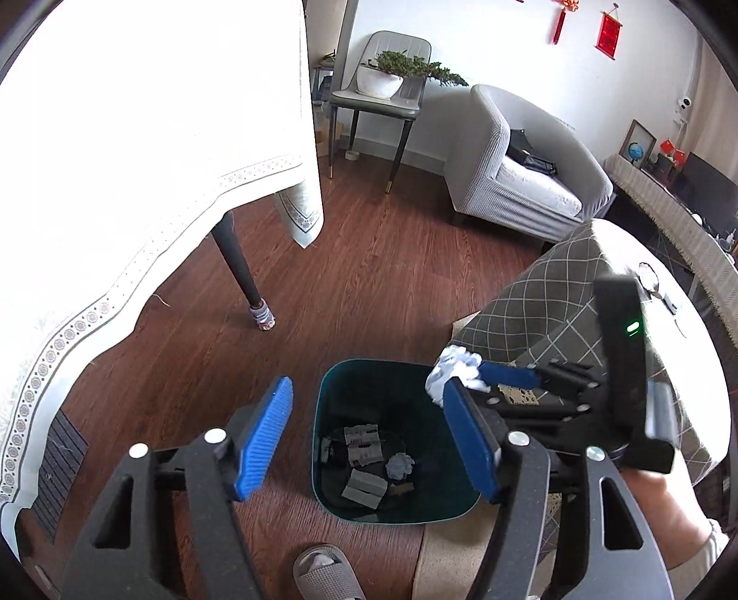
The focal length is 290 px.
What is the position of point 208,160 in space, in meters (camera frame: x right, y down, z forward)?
(-0.165, -0.145, 0.237)

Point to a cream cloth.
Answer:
(112, 160)

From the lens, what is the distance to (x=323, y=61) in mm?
2128

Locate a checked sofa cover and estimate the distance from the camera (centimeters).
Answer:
(546, 295), 39.5 centimeters

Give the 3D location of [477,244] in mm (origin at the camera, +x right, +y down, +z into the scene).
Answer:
(474, -244, 1175)

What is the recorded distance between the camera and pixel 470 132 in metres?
0.98

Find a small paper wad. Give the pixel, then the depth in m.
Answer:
(399,466), 0.514 m

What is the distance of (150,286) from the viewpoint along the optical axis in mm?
203

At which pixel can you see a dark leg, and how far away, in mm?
(239, 267), 532 mm

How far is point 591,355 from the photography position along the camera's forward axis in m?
0.25

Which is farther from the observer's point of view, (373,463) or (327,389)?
(373,463)

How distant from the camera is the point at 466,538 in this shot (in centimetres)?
44.3

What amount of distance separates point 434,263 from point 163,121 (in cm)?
96.3

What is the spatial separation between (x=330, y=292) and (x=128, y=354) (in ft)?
2.06

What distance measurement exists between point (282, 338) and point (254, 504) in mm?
416

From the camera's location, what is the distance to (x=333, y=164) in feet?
4.75

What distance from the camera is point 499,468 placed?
65mm

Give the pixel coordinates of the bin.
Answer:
[318, 445]

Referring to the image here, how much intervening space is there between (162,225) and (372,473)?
1.847 feet

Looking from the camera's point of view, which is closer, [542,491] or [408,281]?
[542,491]

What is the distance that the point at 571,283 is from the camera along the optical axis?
0.35 metres

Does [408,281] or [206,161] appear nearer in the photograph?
[206,161]
